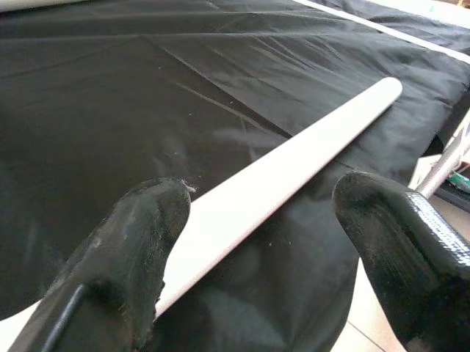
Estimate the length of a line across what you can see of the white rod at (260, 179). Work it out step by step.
True size ≈ 3.5 cm
Edge pixels: (248, 166), (283, 203)
Apparent size = √((283 - 248)² + (203 - 166)²) = 51 px
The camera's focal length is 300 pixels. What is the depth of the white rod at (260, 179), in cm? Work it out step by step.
Distance from the camera = focal length × true size / apparent size = 300 × 3.5 / 51 = 20.6 cm
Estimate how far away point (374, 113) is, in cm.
29.4
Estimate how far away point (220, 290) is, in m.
0.169
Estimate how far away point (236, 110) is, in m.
0.283
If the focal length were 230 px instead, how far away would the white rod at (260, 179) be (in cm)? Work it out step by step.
Distance from the camera = focal length × true size / apparent size = 230 × 3.5 / 51 = 15.8 cm
